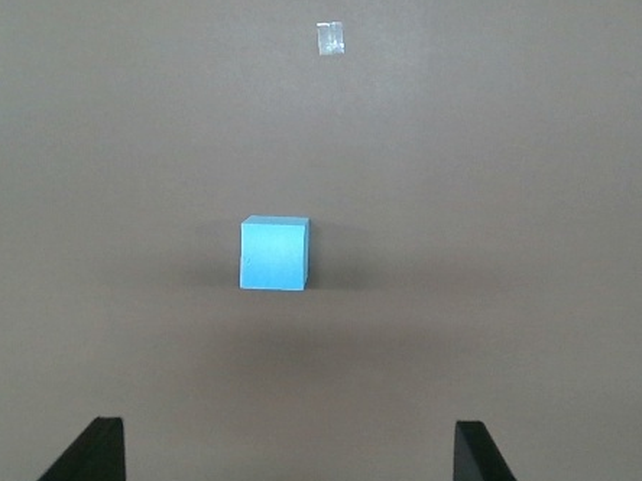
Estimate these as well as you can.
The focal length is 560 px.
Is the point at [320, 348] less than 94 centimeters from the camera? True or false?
true
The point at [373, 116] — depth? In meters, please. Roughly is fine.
0.55 meters
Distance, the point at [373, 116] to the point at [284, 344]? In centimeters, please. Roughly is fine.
25 centimeters
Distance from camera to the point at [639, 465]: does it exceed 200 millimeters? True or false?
true
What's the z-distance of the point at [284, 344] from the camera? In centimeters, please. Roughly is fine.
60 centimeters
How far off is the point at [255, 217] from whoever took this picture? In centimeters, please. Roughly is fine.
57 centimeters
